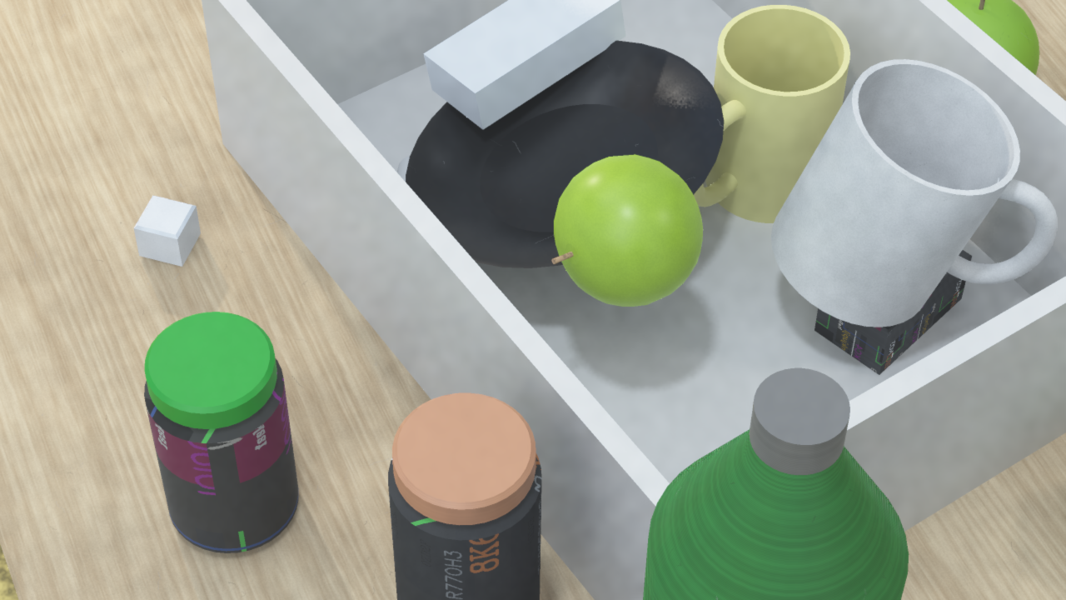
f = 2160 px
What distance separates the surface at (266,542) from the camera? Answer in cm. Number only.
99.8
The jar seen at (465,502) — depth? Answer in cm. Number only.
85.1
What is the direct line distance between the surface at (195,518) and the block seen at (167,231)? Answer in cm. Number only.
18.3
